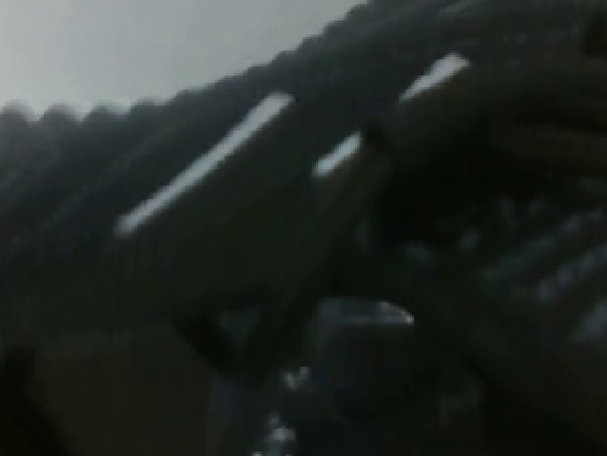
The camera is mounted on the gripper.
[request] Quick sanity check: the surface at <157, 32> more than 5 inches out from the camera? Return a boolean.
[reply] true
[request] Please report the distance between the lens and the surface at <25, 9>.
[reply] The camera is 8.4 inches from the surface at <25, 9>.
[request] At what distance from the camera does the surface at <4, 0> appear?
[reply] Roughly 8.3 inches.
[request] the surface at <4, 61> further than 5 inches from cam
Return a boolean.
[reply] true
